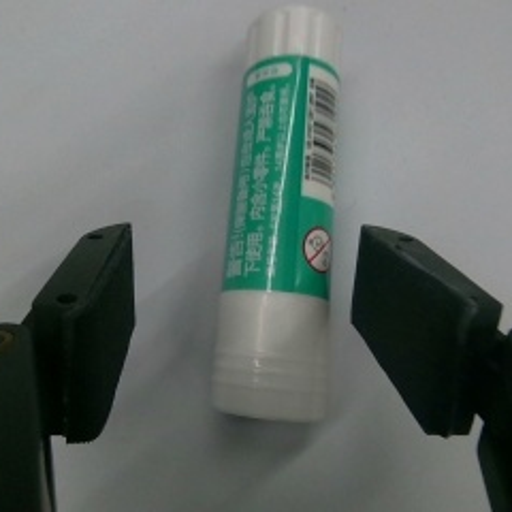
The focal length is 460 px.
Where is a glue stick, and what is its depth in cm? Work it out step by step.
Pixel: (269, 368)
Edges: (230, 211), (331, 215)
Span in the image = √((331 - 230)² + (215 - 211)²) = 101 px
True span ≈ 2.2 cm
Depth = focal length × true span / span in the image = 460 × 2.2 / 101 = 10.0 cm
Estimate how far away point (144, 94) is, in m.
0.13
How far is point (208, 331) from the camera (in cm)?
11.9
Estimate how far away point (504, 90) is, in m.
0.13
